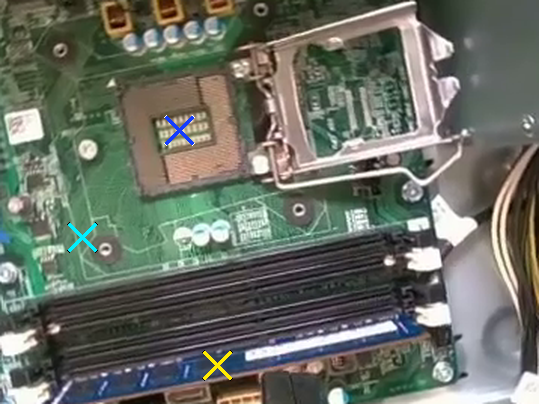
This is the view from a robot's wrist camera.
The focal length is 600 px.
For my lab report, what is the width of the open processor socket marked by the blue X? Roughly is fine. Close to 4 centimeters.
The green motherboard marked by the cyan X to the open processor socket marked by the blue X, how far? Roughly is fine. Around 5 centimeters, point to point.
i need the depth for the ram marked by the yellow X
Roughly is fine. The depth is 21 centimeters.
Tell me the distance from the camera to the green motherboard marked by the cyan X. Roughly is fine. The depth is 22 centimeters.
